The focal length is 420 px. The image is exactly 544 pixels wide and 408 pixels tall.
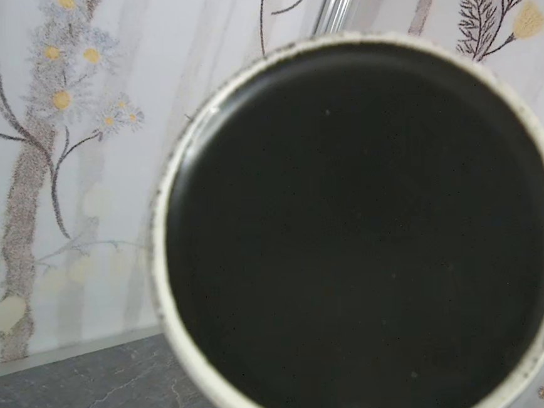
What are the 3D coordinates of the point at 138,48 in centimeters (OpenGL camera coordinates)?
(-15.7, 17.8, -62.3)

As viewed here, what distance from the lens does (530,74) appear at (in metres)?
0.580

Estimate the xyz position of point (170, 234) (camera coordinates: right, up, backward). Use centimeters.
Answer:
(-1.7, -0.6, -8.2)

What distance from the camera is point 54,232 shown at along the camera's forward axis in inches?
24.94

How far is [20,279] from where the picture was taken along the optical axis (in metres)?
0.623

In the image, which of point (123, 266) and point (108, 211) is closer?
point (108, 211)

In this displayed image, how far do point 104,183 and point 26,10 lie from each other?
0.661 feet

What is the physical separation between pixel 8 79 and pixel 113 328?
1.220 ft

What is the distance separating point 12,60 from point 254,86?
20.93 inches

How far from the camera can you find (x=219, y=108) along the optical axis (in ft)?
0.293

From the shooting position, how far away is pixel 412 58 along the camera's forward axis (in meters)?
0.084

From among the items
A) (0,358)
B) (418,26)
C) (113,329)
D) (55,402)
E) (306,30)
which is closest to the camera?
(55,402)

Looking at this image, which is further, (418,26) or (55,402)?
(418,26)

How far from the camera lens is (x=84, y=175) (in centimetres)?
63.5

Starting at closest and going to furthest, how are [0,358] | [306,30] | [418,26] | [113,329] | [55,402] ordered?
1. [55,402]
2. [0,358]
3. [418,26]
4. [113,329]
5. [306,30]

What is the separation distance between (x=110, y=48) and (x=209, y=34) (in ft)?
0.462

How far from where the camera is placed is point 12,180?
582 millimetres

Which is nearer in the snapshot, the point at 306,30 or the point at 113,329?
the point at 113,329

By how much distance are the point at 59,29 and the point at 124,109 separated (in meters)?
0.109

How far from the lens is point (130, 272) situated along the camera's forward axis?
737 mm

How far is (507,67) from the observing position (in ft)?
1.972

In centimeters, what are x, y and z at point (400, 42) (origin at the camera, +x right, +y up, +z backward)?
(2.6, 3.0, -8.5)

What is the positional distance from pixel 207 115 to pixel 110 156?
0.596 meters
